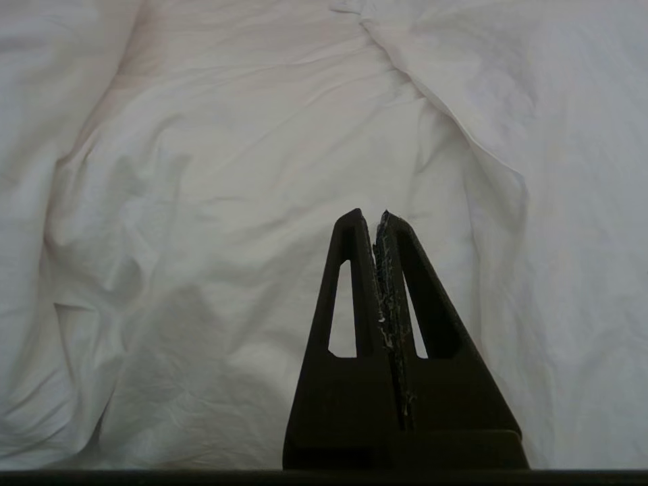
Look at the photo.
Operator: Judging by depth only, is pixel [171, 420] nearer to the viewer than pixel [376, 51]?
Robot: yes
Operator: Could you estimate how far pixel [578, 45] is from the camera? Give it in centimeters.
Robot: ~33.0 centimeters
Operator: Pixel [29, 241] or pixel [269, 71], which one's closer?
Robot: pixel [29, 241]
Operator: how far behind pixel [380, 196], depth-wise, is pixel [134, 454]? Give it in centimeters.
Robot: ~7.6 centimeters
